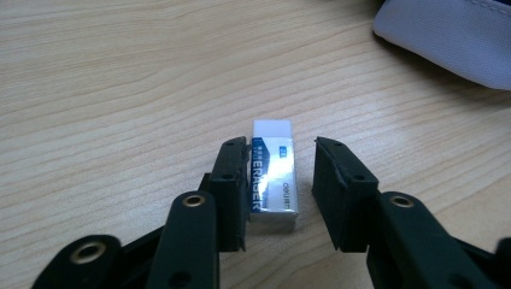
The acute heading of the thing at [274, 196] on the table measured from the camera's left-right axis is 89 degrees.
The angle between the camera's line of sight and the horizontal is 58 degrees.
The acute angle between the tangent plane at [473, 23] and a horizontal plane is 77 degrees.
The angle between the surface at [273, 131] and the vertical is 86 degrees.
